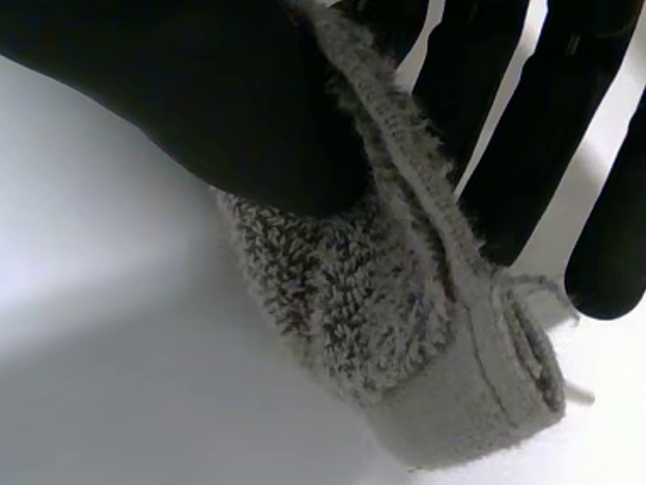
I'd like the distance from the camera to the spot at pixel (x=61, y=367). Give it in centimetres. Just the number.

18.5

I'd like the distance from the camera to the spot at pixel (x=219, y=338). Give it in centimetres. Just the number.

21.2

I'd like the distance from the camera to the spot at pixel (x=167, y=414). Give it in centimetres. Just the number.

19.3

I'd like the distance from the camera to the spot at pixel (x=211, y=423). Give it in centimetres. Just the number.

19.8

